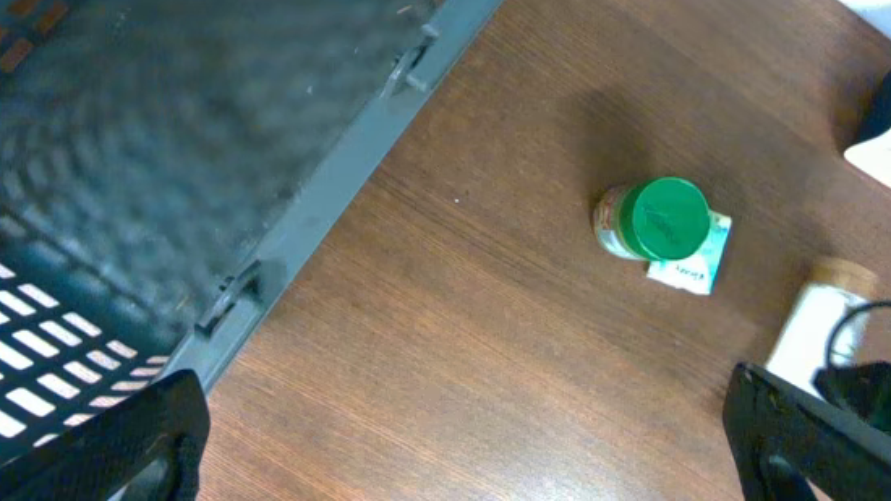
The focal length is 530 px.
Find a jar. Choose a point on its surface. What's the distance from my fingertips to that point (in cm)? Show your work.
Where the fingertips would meet: at (464, 396), depth ≈ 9.5 cm
Jar: at (653, 222), depth ≈ 40.6 cm
Ahead = object depth − fingertip depth = 40.6 − 9.5 = 31.1 cm
Right of the fingertips ≈ 14.3 cm
Down from the fingertips ≈ -2.4 cm
Straight-line distance = √(ahead² + right² + down²) = √(31.1² + 14.3² + (-2.4)²) = 34.3 cm
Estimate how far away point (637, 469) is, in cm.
48.1
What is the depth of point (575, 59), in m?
0.49
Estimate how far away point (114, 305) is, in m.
0.42
